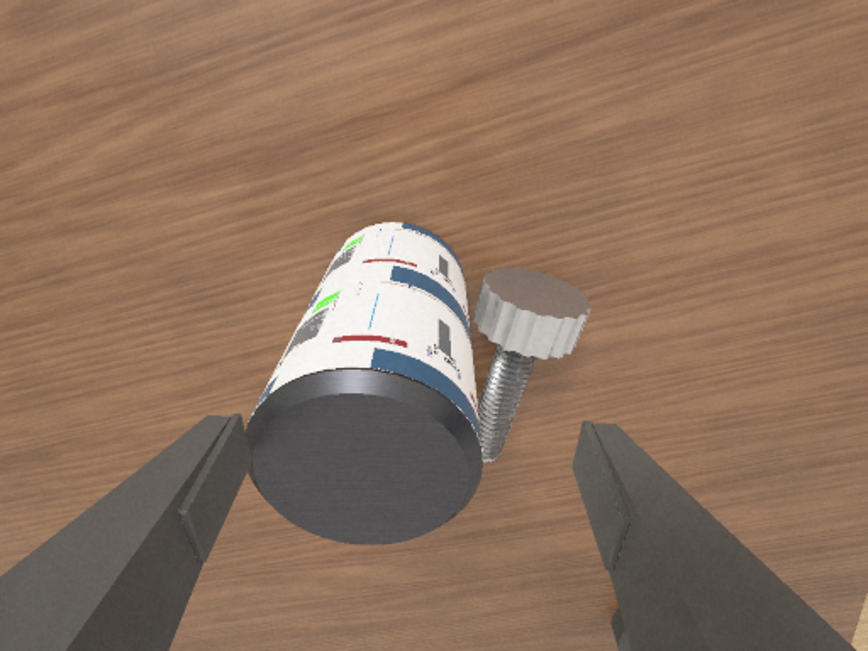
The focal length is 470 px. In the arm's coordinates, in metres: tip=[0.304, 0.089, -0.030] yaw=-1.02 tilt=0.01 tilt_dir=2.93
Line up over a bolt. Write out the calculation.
Bolt: at (526, 328)
Spot straight below the gripper: (412, 436)
Offset right in the picture: about 0.042 m
Offset up in the picture: about -0.012 m (measured parallel to the ground, though from here the point appears above the landing spot)
Picture right, in the arm's axes = (cos(yaw), sin(yaw)) = (cos(-1.02), sin(-1.02)) = (0.523, -0.852)
Picture up, in the arm's axes = (-sin(yaw), cos(yaw)) = (0.852, 0.523)
Move = offset right * picture right + offset up * picture up = 0.042 * (0.523, -0.852) + (-0.012) * (0.852, 0.523) = (0.012, -0.042) m
New position = tip + move = (0.304, 0.089) + (0.012, -0.042) = (0.316, 0.047) m
Distance to move = sqrt(0.012^2 + (-0.042)^2) = 0.044 m
Lined up to begin with (within 0.02 m)? 0.044 >= 0.02, so no
